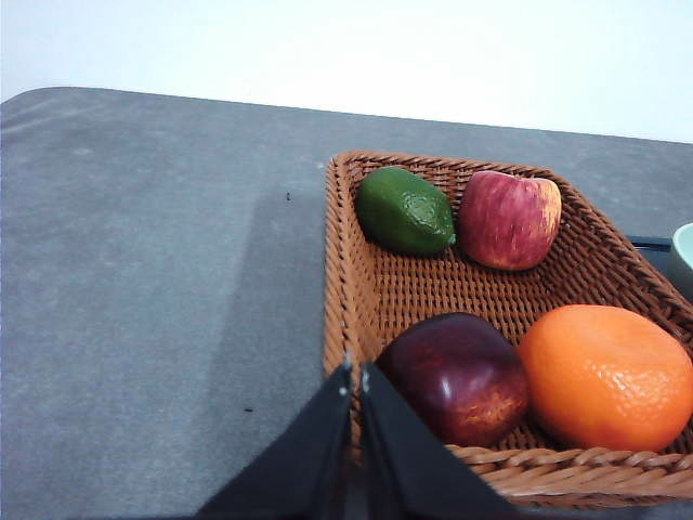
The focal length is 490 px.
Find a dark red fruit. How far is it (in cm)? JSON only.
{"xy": [455, 374], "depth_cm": 19.8}
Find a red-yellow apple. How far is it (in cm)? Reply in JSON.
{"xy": [510, 219], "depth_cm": 33.2}
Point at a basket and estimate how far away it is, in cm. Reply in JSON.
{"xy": [345, 271], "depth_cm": 25.4}
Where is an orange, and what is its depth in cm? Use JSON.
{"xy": [606, 374], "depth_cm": 20.9}
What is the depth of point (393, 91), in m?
0.700
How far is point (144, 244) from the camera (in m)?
0.371
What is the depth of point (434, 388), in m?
0.197
